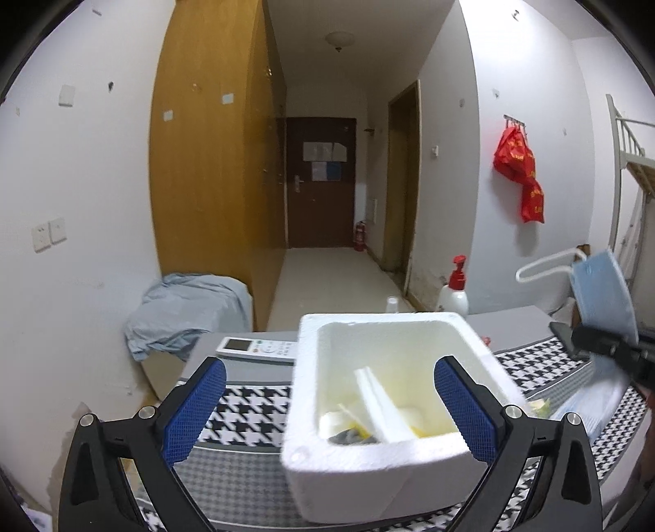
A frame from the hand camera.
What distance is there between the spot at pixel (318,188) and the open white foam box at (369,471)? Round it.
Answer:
3.8 meters.
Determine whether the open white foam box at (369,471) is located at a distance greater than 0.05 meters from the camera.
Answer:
Yes.
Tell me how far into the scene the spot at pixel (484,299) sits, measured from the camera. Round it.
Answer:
1.4 meters.
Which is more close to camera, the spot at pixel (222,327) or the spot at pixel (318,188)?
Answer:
The spot at pixel (222,327).
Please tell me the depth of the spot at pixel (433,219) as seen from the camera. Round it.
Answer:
1.8 meters.
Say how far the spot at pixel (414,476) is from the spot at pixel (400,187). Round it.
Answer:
2.9 meters.
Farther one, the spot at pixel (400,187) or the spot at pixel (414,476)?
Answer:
The spot at pixel (400,187).
